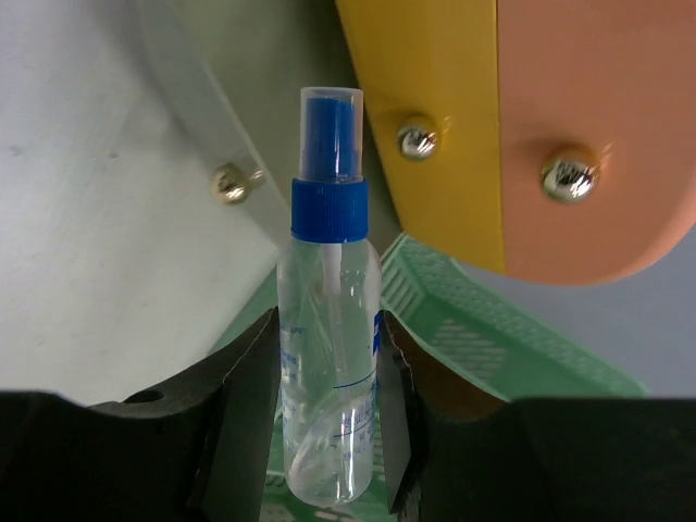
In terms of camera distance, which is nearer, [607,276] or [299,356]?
[299,356]

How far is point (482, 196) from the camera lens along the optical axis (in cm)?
22.4

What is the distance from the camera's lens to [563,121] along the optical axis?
0.157 m

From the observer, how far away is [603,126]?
5.84 inches

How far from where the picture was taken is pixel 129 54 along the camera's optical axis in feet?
0.740

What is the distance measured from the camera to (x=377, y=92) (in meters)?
0.222

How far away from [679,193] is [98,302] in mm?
304

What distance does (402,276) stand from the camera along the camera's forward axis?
20.53 inches

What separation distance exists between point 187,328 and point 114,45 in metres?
0.195

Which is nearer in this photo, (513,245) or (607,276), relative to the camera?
(607,276)

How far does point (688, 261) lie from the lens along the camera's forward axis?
1.480 ft

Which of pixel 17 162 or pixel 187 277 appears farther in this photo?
pixel 187 277

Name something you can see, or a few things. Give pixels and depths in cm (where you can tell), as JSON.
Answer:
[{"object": "open drawer", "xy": [262, 87]}, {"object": "spray bottle", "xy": [330, 310], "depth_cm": 12.5}]

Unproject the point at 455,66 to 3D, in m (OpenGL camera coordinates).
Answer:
(0.044, 0.083, -0.175)

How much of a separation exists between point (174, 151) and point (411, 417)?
24.8cm

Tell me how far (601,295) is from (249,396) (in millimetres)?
507

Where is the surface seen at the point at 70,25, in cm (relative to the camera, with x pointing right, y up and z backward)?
(-13.4, 11.7, -20.3)

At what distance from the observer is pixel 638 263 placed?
185 millimetres
